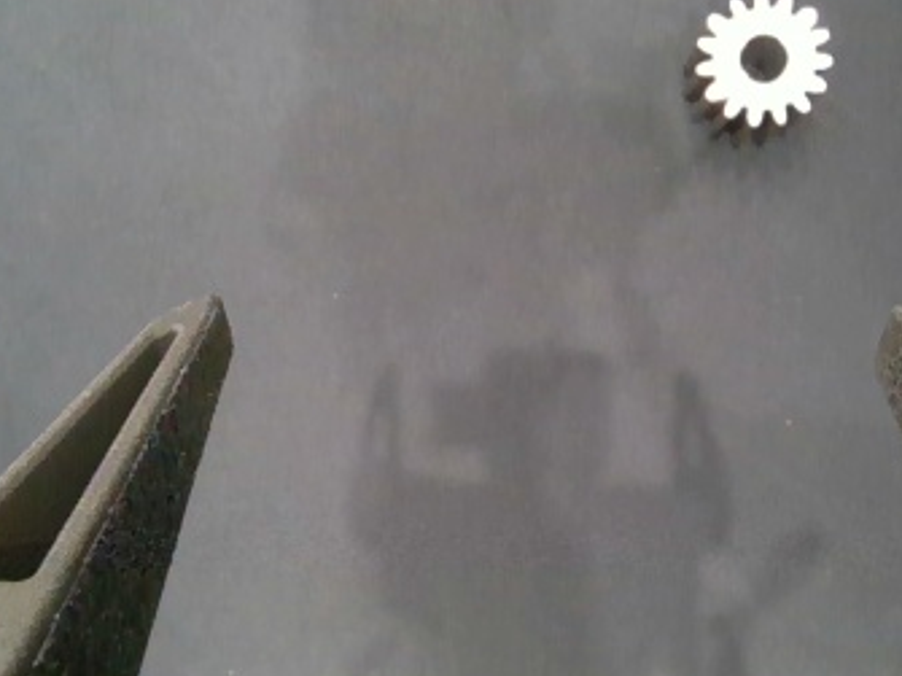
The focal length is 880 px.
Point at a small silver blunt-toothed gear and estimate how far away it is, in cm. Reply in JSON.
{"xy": [760, 60], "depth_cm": 28.7}
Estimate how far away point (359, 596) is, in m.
0.312
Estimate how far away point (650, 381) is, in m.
0.304
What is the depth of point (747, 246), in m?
0.300
